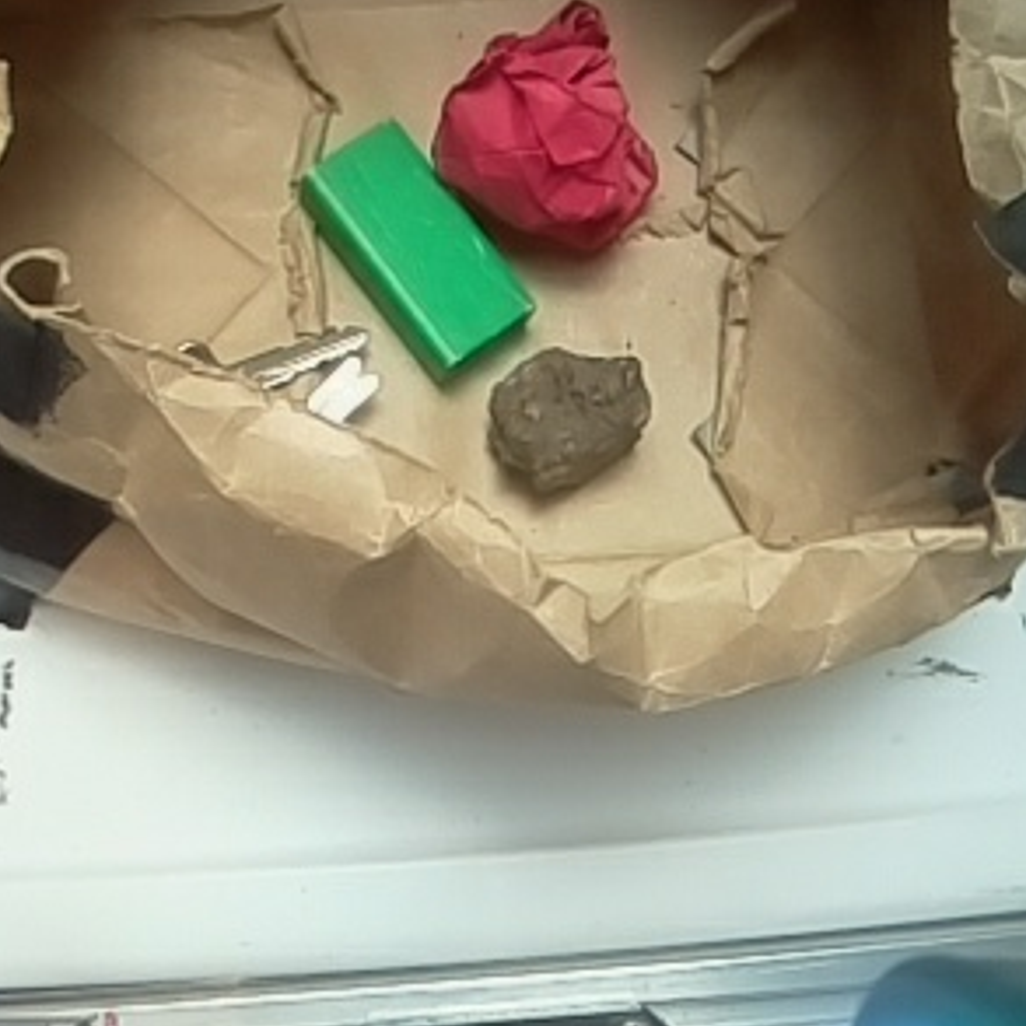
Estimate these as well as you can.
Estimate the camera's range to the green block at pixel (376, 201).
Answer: The depth is 28.4 centimeters.
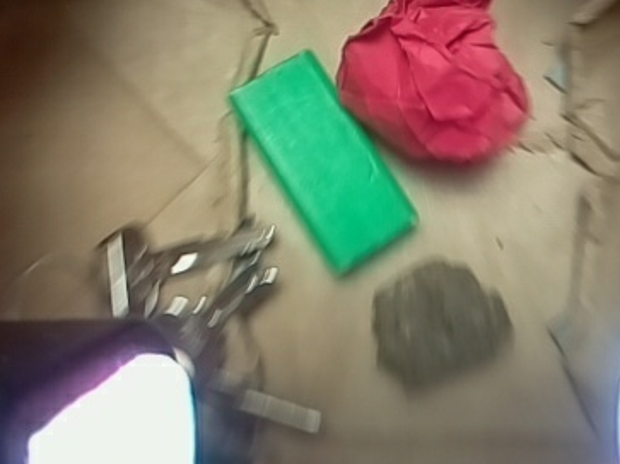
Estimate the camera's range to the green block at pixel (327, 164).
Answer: The depth is 16.2 centimeters.
